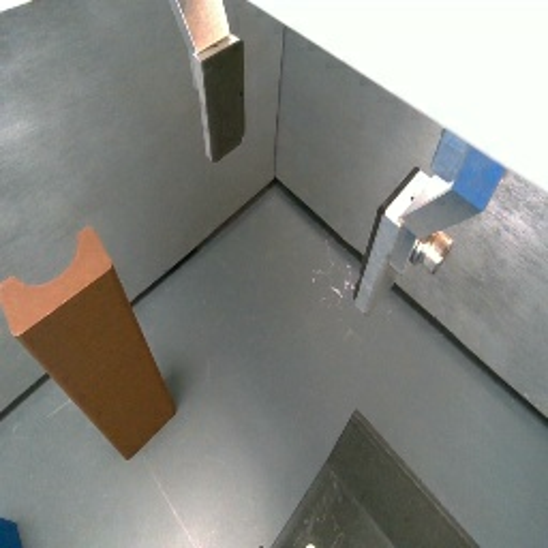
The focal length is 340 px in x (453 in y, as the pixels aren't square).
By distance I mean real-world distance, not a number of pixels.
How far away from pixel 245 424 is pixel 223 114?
202 mm

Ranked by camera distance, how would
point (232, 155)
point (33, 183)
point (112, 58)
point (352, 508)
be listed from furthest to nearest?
1. point (232, 155)
2. point (112, 58)
3. point (33, 183)
4. point (352, 508)

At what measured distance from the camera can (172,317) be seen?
329 mm

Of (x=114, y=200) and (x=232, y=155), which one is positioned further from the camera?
(x=232, y=155)

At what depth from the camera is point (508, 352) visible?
28.6 cm

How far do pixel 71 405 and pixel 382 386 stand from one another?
271 millimetres

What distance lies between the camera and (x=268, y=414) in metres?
0.28

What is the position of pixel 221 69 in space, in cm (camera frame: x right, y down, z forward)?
(-1.8, -6.0, 13.0)

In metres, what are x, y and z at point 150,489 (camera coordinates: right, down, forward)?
(-0.090, 0.124, 0.258)

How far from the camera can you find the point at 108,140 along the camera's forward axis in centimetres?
31.1

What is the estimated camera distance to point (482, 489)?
25.7 centimetres

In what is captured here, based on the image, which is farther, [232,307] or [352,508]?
[232,307]

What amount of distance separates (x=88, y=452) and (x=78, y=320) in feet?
0.48

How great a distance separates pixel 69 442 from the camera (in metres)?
0.27

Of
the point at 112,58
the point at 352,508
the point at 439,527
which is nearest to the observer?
the point at 439,527

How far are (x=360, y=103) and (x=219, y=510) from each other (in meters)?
0.31

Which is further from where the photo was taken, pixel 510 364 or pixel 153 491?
pixel 510 364

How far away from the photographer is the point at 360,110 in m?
0.34

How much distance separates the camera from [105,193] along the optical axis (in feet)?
1.02

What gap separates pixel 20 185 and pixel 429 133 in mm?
351

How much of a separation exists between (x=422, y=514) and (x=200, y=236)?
0.27m

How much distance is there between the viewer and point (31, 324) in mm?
150

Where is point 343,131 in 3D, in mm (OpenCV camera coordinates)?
(81, -116, 357)
